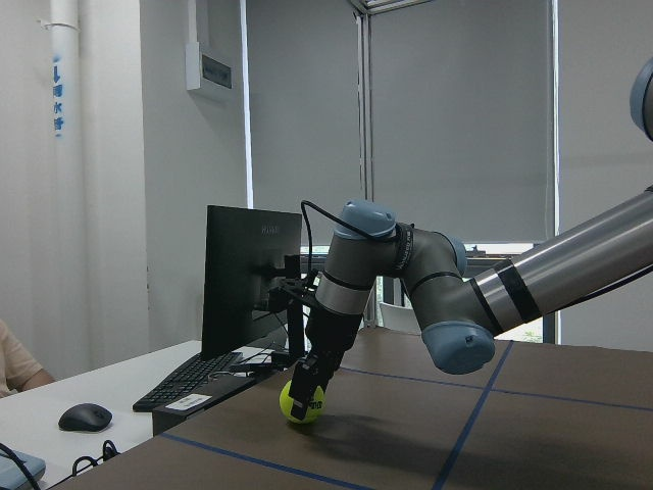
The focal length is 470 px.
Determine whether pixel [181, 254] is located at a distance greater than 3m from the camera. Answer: No
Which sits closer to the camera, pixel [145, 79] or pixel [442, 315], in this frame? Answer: pixel [442, 315]
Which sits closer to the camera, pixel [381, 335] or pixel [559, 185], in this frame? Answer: pixel [381, 335]
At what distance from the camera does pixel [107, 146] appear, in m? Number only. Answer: 2.28
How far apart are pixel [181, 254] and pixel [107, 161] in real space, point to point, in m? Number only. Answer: 0.57
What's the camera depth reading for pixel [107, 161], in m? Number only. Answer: 2.29
